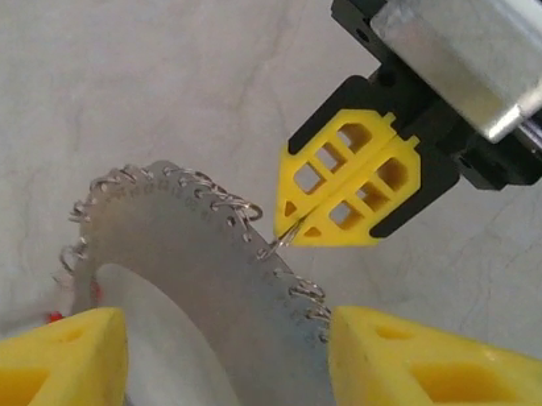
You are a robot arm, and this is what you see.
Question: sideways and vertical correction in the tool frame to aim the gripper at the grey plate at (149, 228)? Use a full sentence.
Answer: Move the gripper 3.3 cm to the left and 6.6 cm down.

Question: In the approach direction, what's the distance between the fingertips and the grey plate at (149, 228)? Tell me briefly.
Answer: About 12.3 cm, forward only.

